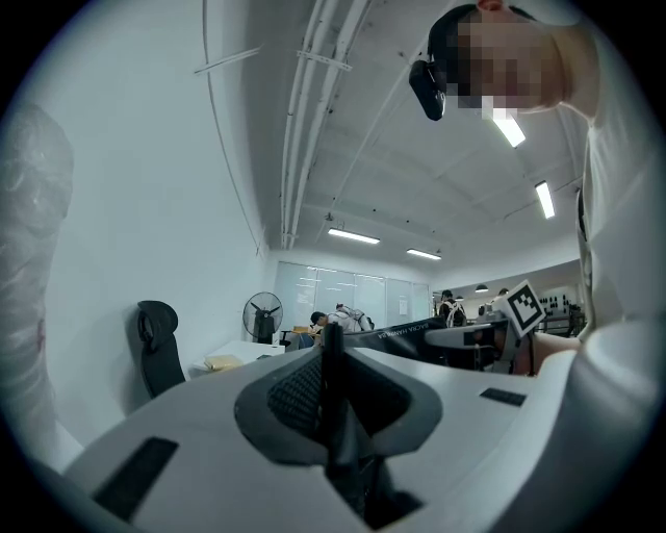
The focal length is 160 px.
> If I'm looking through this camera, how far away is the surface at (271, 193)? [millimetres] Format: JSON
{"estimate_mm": 2978}
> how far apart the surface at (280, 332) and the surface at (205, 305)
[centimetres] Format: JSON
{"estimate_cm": 302.0}
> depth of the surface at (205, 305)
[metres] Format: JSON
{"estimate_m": 1.067}
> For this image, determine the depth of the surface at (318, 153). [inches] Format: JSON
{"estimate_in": 102.4}
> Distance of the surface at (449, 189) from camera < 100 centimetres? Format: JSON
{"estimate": false}
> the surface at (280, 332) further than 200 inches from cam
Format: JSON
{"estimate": false}
